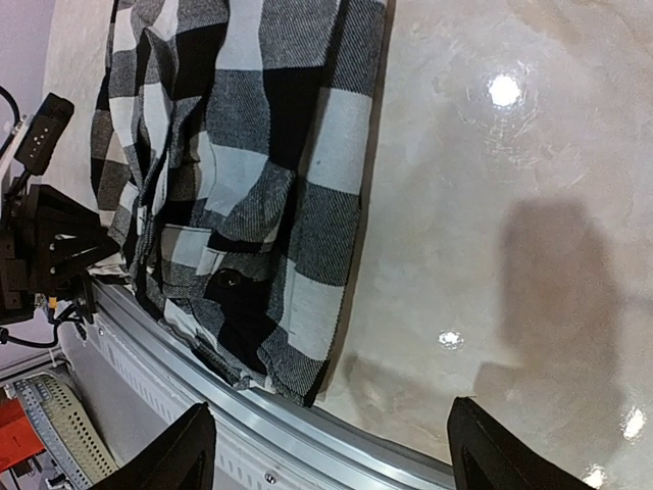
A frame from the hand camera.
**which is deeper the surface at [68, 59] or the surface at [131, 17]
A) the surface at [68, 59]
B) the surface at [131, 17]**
A

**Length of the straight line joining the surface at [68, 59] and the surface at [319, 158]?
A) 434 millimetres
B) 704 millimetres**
A

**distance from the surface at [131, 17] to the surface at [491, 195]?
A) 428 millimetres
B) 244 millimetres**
B

